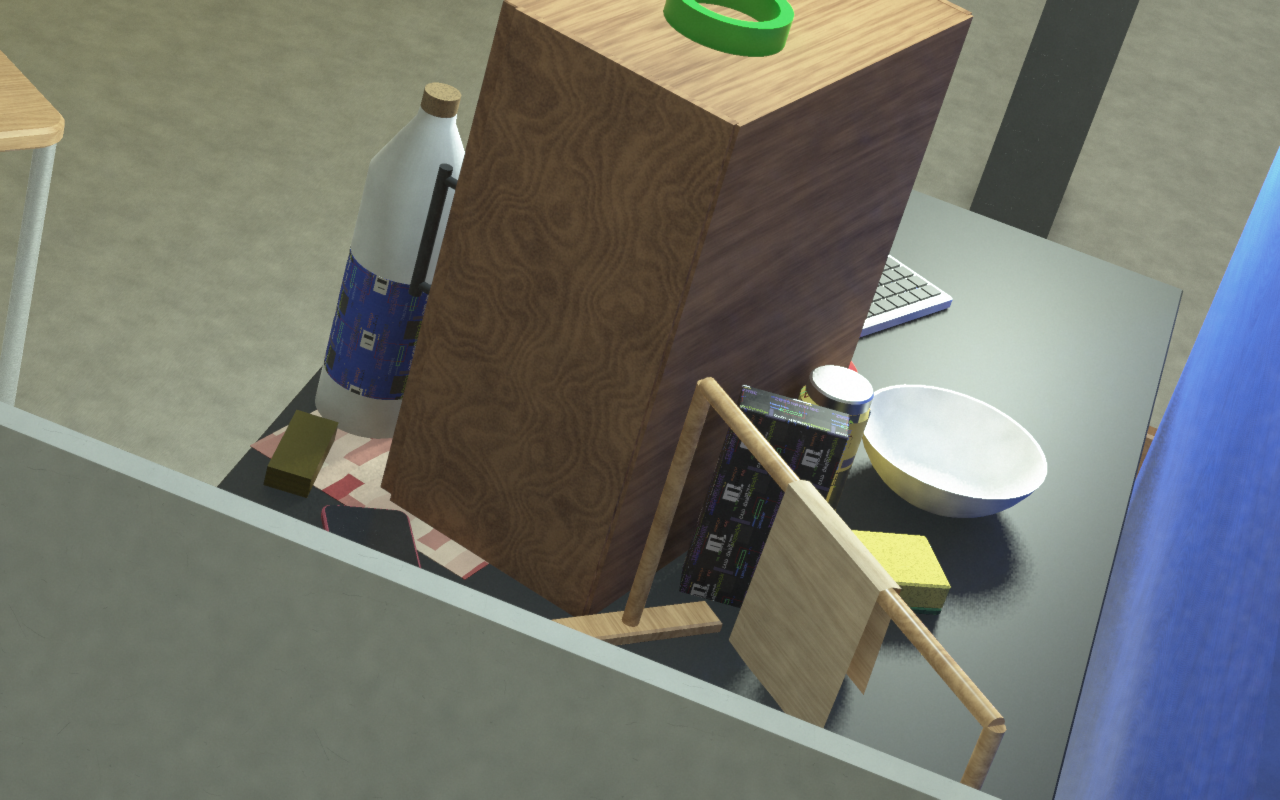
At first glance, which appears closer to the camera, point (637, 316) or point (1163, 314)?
point (637, 316)

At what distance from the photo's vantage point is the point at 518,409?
6.848 feet

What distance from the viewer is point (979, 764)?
5.724 feet

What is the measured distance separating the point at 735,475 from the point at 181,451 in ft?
5.637

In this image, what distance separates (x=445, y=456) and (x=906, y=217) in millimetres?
901

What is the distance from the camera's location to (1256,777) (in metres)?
1.383

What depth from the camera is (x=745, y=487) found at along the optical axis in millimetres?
2135

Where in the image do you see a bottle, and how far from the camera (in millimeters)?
(386, 272), 2179 millimeters

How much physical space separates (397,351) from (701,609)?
333 millimetres

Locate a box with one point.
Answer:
(754, 493)

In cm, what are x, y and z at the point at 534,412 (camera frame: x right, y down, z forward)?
(-8.2, 1.0, 207.9)

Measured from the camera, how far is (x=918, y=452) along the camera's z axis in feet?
8.094

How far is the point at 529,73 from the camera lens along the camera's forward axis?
197.5 cm

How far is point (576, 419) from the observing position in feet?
6.754

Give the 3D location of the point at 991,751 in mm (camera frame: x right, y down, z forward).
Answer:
(229, 229, 1739)

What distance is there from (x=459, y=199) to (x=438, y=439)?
20.7cm

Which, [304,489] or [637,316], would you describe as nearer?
[637,316]

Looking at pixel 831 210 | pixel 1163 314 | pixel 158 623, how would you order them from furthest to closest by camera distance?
pixel 1163 314 → pixel 831 210 → pixel 158 623

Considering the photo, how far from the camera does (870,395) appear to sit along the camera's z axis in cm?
224.6
